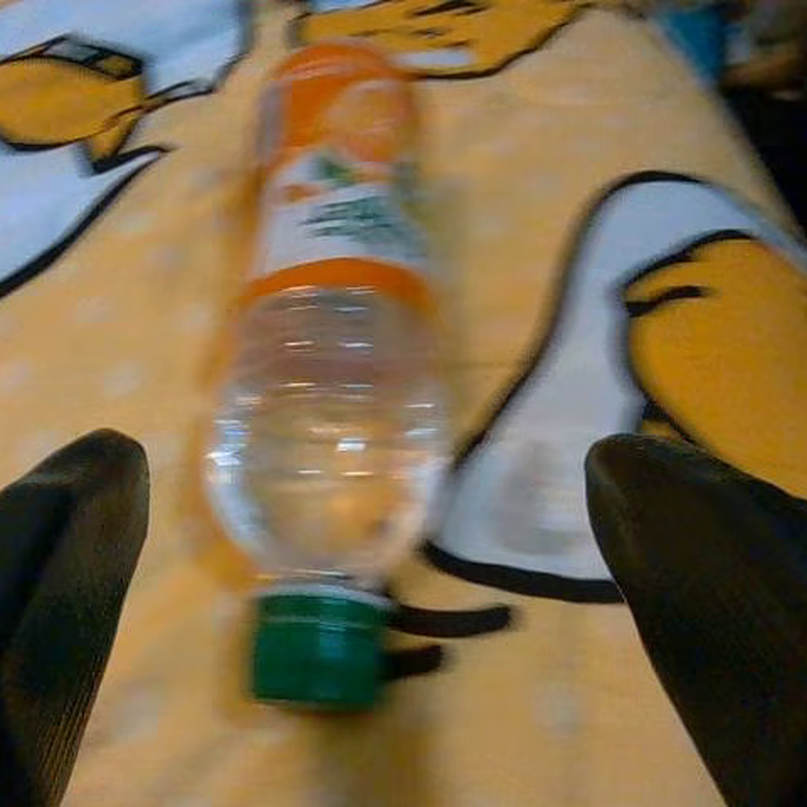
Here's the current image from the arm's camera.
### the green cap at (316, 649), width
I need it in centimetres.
2.8 centimetres

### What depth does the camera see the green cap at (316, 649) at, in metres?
0.137 metres

